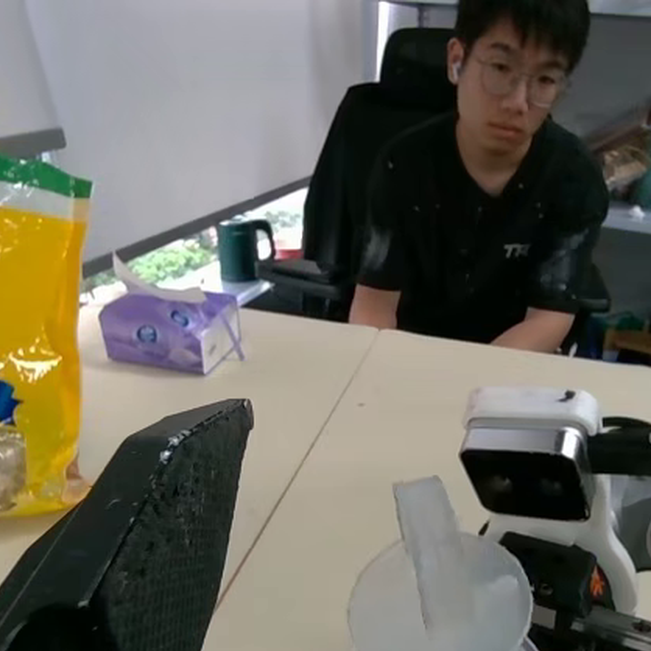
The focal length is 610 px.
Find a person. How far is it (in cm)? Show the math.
Location: (506, 201)
Endpoints: (383, 149), (605, 183)
Size in the image = sqrt((605 - 383)^2 + (183 - 149)^2) = 225 px
Actual size ≈ 36.2 cm
Depth = focal length * actual size / size in the image = 610 * 36.2 / 225 = 98.1 cm
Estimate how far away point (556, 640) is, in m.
0.22
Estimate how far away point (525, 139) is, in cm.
91.4
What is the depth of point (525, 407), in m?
0.22
